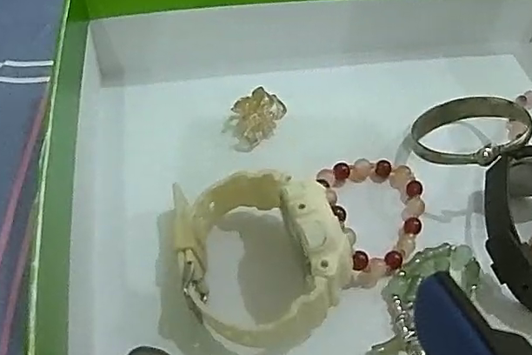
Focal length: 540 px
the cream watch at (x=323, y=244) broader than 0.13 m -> no
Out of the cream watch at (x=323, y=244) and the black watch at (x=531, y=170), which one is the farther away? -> Of the pair the cream watch at (x=323, y=244) and the black watch at (x=531, y=170), the one farther out is the black watch.
